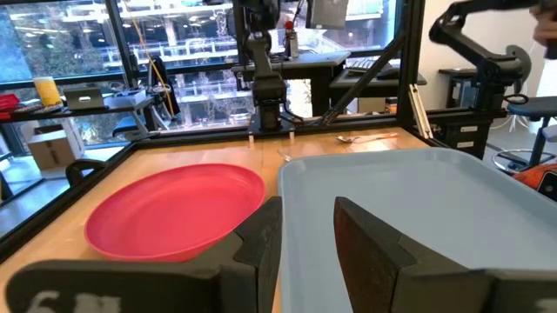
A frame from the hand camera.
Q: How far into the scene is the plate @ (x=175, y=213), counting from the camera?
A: Approx. 17.4 inches
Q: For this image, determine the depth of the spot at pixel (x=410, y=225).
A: Approx. 14.3 inches
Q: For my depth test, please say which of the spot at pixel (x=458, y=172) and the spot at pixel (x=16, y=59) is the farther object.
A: The spot at pixel (x=16, y=59)
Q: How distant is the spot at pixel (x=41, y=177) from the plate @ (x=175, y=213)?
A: Approx. 114.7 inches
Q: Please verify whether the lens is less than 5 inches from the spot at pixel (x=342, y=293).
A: Nope
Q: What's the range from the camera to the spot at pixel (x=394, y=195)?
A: Approx. 17.4 inches
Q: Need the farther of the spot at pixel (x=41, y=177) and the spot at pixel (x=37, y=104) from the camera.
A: The spot at pixel (x=41, y=177)
